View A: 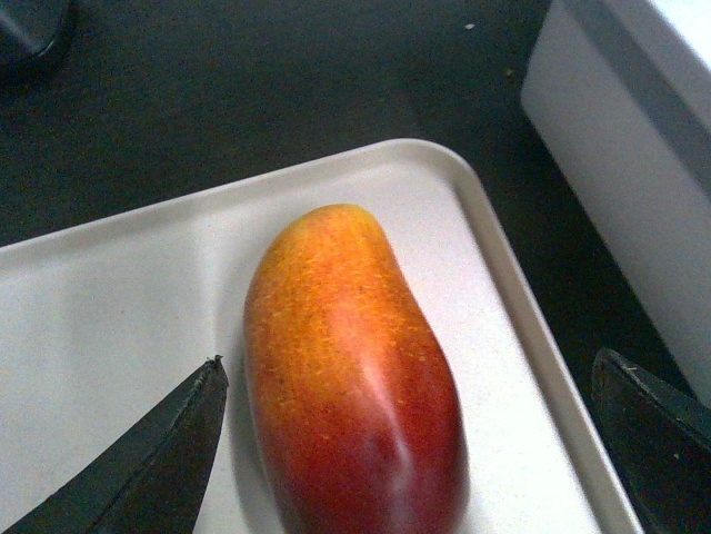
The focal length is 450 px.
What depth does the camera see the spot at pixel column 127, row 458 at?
70mm
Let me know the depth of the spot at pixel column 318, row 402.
112mm
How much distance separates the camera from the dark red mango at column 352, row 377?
113mm
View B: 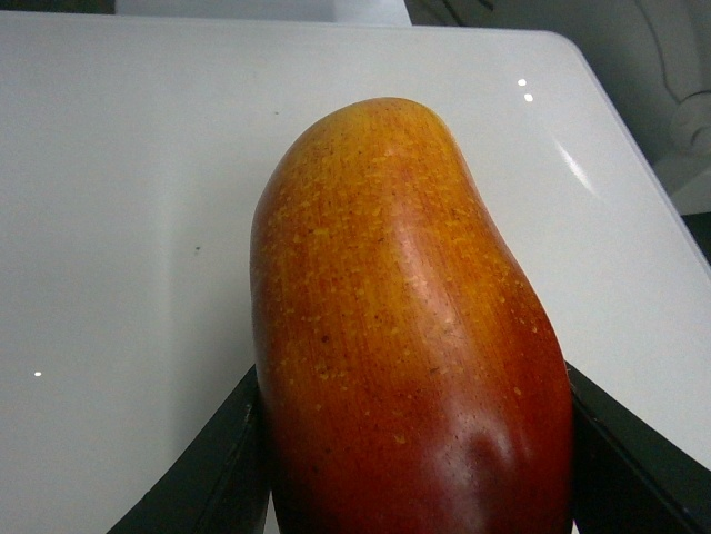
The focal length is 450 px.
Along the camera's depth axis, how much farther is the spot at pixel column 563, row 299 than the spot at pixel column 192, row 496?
116mm
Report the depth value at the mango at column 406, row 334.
65mm
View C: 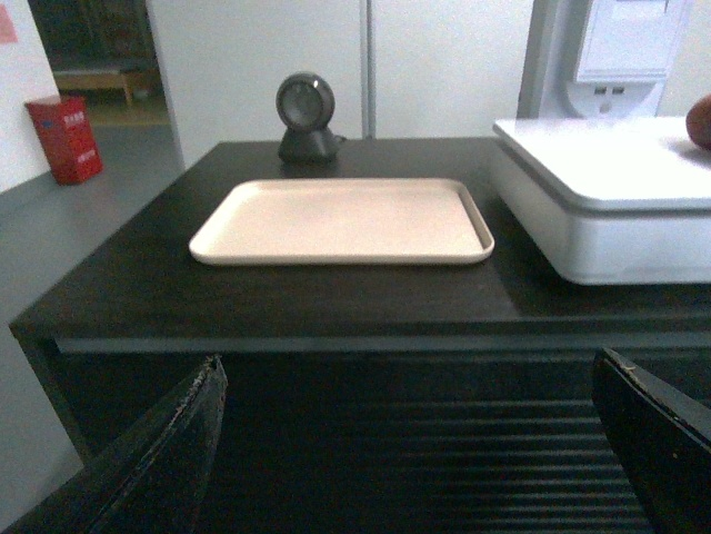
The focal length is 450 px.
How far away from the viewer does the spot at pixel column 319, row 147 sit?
714mm
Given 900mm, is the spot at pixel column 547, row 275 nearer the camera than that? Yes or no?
Yes
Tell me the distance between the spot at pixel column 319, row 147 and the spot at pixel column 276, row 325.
438mm
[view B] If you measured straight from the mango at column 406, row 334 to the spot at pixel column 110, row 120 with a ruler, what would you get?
166mm
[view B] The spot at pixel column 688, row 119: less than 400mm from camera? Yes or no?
Yes
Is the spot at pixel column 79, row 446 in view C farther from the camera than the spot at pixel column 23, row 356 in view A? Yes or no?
Yes
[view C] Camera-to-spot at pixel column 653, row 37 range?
554mm
